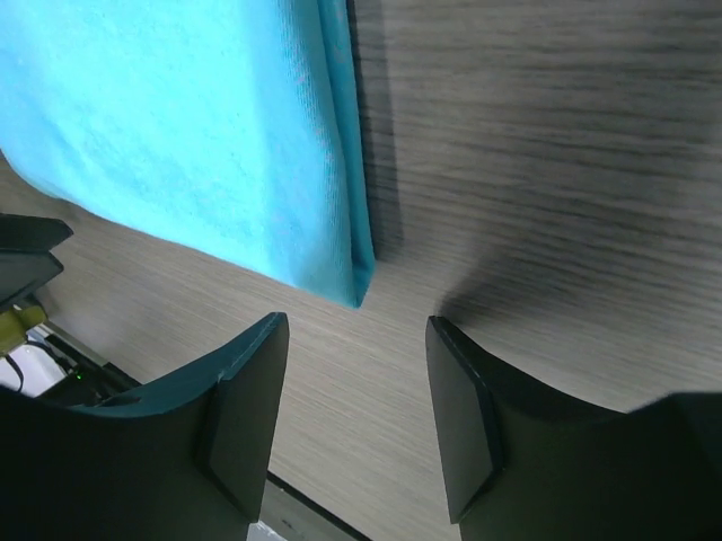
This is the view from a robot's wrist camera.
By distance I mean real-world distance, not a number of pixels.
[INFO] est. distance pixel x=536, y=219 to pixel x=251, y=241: 96 mm
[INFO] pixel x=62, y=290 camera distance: 404 mm
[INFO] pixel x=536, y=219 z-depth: 111 mm
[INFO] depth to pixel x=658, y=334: 110 mm
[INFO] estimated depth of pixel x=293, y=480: 330 mm
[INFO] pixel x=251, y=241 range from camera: 158 mm
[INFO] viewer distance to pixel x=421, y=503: 233 mm
